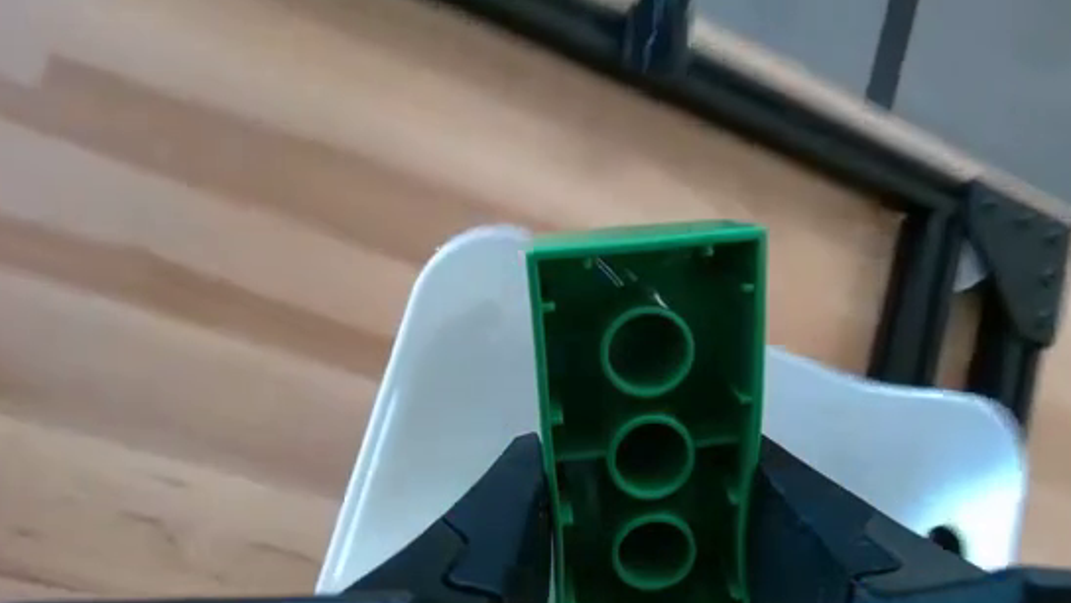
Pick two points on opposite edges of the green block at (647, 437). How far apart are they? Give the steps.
Real size: about 3.0 cm
Edges: (544, 446), (757, 429)
Size in the image = sqrt((757 - 544)^2 + (446 - 429)^2) = 214 px
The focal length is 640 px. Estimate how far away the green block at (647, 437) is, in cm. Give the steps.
Depth = focal length * real size / size in the image = 640 * 3.0 / 214 = 9.0 cm
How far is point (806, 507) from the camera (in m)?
0.078
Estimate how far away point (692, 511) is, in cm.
9.8
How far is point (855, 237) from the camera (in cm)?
28.8
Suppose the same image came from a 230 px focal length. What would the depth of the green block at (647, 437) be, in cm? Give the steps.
Depth = focal length * real size / size in the image = 230 * 3.0 / 214 = 3.2 cm
